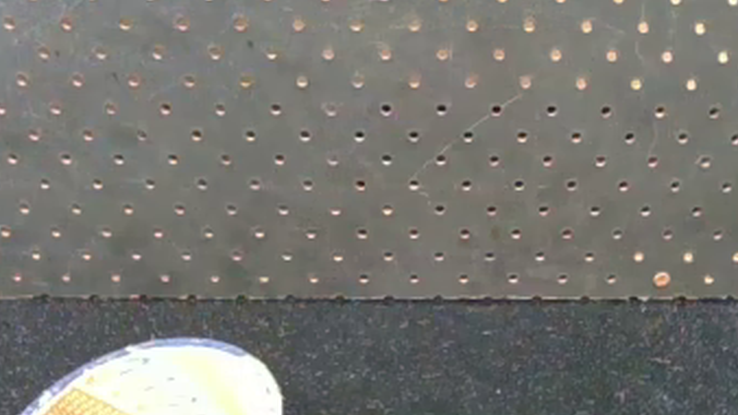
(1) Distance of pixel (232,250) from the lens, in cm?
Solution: 37.4 centimeters.
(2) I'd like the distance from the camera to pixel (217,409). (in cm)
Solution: 28.9 centimeters.
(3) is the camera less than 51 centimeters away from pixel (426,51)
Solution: Yes.
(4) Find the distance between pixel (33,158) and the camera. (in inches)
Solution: 14.2 inches.
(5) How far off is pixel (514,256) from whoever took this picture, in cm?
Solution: 36.5 centimeters.
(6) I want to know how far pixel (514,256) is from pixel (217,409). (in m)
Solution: 0.165 meters.
